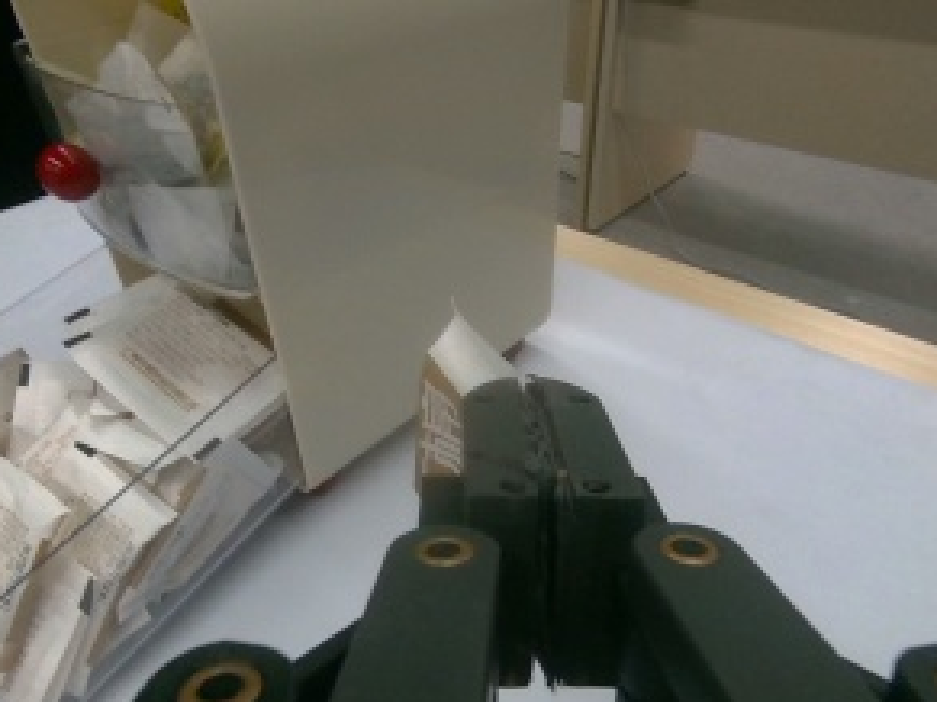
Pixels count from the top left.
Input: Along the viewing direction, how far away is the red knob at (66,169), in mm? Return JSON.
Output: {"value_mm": 210}
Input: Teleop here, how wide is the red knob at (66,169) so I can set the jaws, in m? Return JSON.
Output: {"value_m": 0.017}
